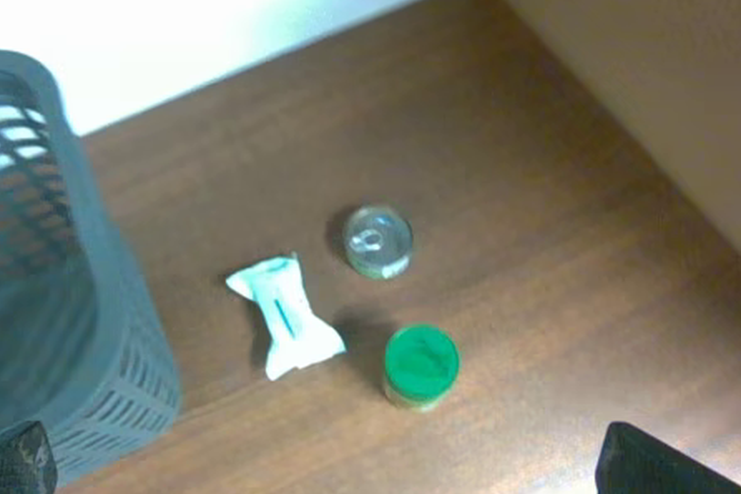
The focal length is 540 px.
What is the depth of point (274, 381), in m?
0.56
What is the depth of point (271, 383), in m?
0.56
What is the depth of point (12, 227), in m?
0.53
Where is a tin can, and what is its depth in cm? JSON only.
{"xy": [377, 235], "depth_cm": 59.1}
